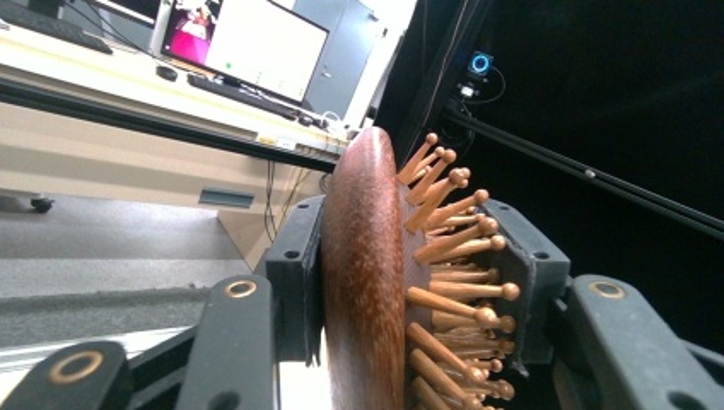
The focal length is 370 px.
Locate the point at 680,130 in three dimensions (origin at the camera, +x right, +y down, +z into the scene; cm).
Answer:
(81.5, -19.1, 94.2)

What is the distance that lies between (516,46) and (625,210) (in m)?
0.664

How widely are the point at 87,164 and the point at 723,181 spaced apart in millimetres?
1719

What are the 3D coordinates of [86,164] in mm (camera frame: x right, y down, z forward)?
(-849, -124, 1128)

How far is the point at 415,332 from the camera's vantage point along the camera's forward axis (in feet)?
0.273

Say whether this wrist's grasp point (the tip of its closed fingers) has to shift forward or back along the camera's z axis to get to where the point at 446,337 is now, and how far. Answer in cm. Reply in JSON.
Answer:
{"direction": "back", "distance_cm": 2.4}

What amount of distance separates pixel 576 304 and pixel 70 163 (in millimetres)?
1391

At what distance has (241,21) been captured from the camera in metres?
1.465

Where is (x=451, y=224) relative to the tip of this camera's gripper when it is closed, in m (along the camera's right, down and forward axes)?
(0.018, -0.001, 0.002)

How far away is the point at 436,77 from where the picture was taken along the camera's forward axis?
1311 mm

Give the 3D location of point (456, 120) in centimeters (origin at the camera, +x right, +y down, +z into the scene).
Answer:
(35.0, -31.5, 137.7)

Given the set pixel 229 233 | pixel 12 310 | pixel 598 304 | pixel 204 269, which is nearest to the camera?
pixel 598 304

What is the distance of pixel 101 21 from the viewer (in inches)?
55.16

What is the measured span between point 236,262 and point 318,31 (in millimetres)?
1116

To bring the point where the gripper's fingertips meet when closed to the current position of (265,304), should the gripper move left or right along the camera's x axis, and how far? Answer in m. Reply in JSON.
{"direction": "left", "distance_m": 0.027}

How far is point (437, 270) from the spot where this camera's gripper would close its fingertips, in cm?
2.1

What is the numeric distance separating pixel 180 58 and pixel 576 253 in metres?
1.558

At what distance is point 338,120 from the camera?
1771mm

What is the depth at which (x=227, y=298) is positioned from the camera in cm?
6.9

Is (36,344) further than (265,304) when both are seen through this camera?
Yes

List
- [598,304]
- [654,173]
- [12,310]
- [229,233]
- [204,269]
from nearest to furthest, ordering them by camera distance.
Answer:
1. [598,304]
2. [654,173]
3. [12,310]
4. [204,269]
5. [229,233]

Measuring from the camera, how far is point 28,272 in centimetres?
119.6

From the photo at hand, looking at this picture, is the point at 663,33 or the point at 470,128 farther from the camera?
the point at 470,128

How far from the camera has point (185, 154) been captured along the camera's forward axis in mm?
1272

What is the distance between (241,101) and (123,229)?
0.781 metres

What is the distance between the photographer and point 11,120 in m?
0.979

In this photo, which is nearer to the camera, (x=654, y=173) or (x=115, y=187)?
(x=654, y=173)
